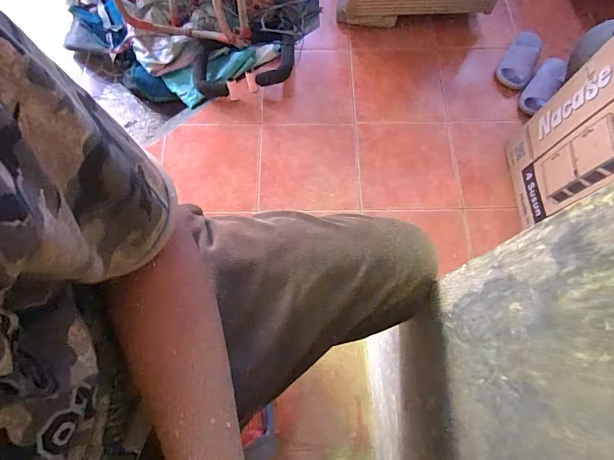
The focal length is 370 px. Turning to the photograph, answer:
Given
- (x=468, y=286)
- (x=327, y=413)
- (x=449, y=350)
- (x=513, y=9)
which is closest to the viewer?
(x=468, y=286)

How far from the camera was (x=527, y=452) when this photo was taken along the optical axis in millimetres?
269

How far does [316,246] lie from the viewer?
396mm

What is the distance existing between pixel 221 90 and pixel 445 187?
0.764 metres

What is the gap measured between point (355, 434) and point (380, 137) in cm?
82.0

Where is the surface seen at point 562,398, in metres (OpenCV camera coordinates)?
(0.156, 0.102, 0.230)

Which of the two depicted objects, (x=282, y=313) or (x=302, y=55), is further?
(x=302, y=55)

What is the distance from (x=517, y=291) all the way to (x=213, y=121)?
3.525ft

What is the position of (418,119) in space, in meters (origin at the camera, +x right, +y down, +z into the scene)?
(0.367, -0.362, 1.187)

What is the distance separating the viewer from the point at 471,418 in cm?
35.4

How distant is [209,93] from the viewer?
3.886 ft

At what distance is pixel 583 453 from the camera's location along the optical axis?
0.215m

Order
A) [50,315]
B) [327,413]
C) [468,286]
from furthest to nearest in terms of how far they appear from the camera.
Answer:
1. [327,413]
2. [468,286]
3. [50,315]

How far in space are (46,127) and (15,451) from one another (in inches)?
7.13

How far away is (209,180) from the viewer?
1089 millimetres

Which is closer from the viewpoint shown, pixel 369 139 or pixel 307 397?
pixel 307 397

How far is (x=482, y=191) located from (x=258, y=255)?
0.926 meters

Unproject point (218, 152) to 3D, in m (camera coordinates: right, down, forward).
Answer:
(-0.268, -0.240, 1.120)

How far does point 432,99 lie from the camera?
4.038 ft

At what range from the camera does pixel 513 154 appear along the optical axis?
3.580 feet

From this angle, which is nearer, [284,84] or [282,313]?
[282,313]

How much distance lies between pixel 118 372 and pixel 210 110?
103.1 cm

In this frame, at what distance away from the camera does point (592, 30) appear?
44.46 inches
